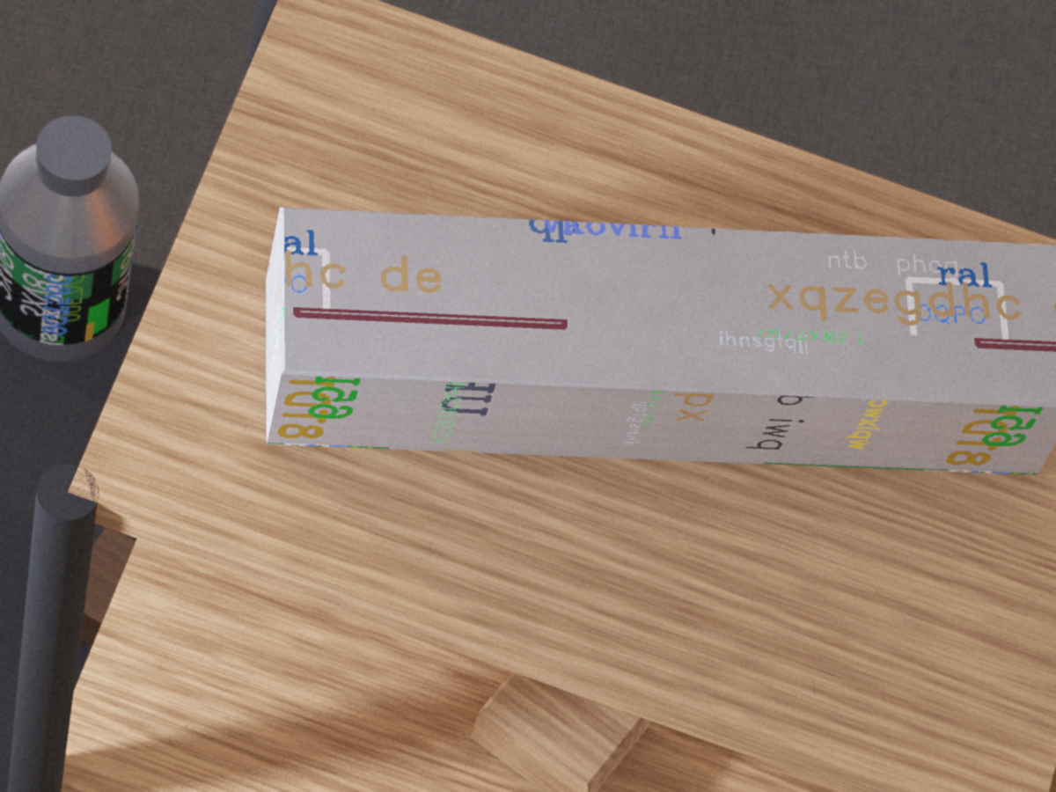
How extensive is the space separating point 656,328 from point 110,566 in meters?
0.651

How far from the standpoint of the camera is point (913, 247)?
1.002 meters

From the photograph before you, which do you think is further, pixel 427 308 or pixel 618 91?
pixel 618 91

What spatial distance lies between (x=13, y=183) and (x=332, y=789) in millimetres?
495

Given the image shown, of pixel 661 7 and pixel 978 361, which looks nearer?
pixel 978 361

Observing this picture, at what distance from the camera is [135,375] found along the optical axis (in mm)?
995

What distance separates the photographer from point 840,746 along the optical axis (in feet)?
3.202

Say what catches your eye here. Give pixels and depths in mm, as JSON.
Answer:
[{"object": "block", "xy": [555, 735], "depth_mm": 1153}]

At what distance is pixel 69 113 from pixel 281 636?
1.517 metres

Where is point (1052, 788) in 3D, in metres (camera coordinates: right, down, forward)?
(0.188, 0.141, 1.403)

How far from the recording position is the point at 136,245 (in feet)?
8.576

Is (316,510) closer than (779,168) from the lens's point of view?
Yes

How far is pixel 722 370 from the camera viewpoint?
0.976m

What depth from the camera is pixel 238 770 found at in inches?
45.54

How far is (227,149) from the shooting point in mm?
1030

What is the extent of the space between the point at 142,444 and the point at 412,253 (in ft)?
0.275

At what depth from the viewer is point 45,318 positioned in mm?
1628

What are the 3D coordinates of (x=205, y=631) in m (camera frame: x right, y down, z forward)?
(-0.097, 0.071, 1.176)
